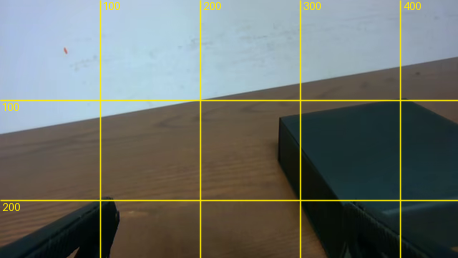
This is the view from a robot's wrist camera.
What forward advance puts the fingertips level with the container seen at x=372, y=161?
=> 12.8 cm
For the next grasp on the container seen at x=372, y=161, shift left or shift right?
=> right
